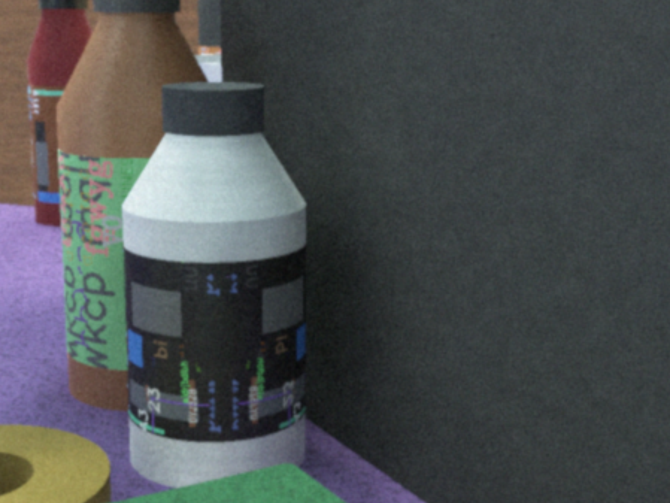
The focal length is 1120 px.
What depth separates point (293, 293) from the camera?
0.326 meters

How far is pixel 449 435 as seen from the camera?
0.305 metres

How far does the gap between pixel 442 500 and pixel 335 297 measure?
0.248 ft

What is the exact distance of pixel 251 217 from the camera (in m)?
0.311

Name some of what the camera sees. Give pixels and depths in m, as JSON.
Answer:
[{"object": "bottle", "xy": [214, 294], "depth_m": 0.312}]

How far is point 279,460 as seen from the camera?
1.091ft

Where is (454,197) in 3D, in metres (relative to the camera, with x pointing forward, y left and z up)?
(0.292, -0.031, 0.014)

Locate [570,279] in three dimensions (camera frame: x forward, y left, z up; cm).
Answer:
(25.5, -5.4, -0.6)

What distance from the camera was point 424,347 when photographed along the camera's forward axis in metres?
0.311

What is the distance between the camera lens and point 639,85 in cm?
23.0

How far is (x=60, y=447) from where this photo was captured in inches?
12.08

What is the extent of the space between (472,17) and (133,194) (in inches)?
4.39

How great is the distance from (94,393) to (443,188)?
16.0cm

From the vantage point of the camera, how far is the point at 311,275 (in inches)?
14.46
